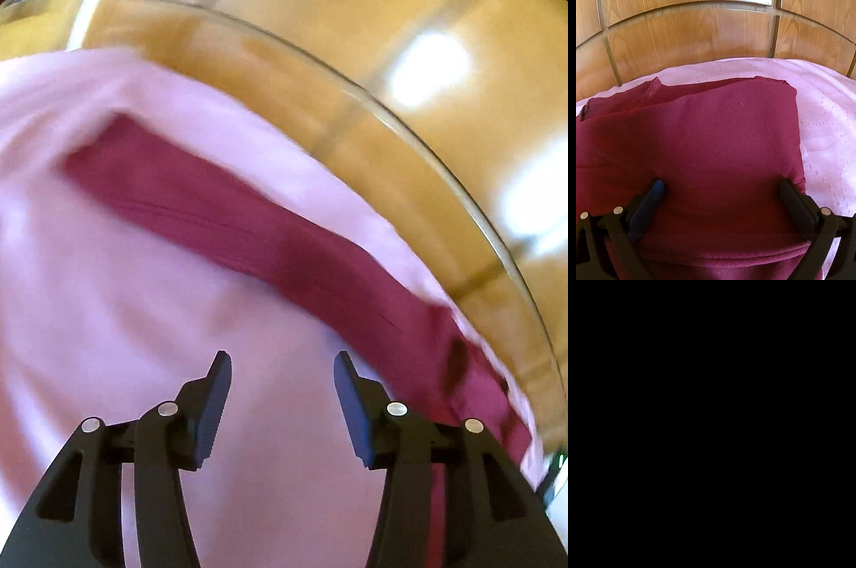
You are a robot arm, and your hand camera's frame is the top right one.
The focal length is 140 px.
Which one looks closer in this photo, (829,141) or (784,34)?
(829,141)

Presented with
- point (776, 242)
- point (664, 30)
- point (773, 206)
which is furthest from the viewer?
point (664, 30)

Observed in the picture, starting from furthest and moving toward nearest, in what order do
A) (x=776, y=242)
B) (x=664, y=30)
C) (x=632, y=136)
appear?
(x=664, y=30)
(x=632, y=136)
(x=776, y=242)

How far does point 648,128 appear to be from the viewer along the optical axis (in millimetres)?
120

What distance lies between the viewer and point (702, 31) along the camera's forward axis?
0.251 metres

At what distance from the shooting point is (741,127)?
118mm

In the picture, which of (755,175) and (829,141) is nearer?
(755,175)

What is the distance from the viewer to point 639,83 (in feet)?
0.785

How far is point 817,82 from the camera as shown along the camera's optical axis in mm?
225

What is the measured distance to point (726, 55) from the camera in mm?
306

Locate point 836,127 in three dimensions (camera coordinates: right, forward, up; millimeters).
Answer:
(170, 149, 18)

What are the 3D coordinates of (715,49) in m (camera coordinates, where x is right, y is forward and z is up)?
(-0.003, 0.292, 0.213)

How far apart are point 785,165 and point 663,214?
105mm

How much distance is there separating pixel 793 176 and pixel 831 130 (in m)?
0.109

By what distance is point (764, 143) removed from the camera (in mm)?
113

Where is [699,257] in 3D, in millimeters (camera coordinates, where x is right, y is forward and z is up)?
(-11, 64, -70)

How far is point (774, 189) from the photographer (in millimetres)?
103

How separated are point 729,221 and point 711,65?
0.260m

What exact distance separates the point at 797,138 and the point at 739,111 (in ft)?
0.193

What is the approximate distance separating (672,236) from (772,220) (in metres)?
0.071

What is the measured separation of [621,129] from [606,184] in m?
0.057

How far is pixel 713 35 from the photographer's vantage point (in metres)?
0.262

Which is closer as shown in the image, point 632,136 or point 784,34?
point 632,136
